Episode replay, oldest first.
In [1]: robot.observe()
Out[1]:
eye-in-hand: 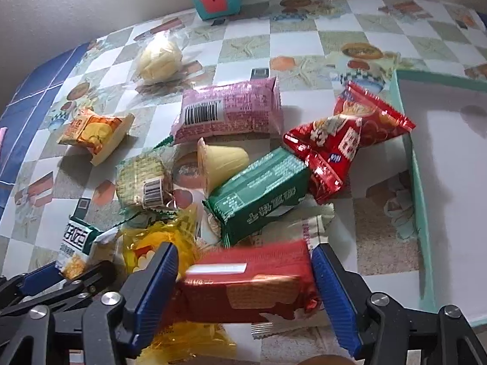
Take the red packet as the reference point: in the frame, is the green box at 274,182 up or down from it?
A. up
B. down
B. down
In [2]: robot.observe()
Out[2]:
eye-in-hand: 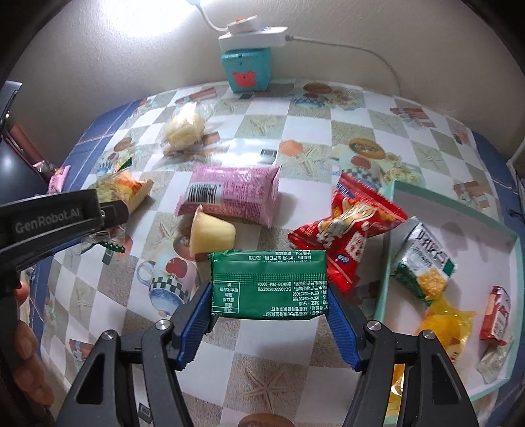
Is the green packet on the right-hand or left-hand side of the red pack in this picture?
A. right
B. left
B. left
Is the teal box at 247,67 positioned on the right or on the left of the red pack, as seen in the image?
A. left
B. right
A. left
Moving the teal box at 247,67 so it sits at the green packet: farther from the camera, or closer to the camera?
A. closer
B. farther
A. closer
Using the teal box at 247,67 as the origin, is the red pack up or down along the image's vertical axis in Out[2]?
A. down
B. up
A. down
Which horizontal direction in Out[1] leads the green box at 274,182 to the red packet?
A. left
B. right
B. right
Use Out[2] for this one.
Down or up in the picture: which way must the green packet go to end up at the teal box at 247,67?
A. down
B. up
B. up
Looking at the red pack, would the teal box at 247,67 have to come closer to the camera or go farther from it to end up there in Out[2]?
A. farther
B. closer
B. closer
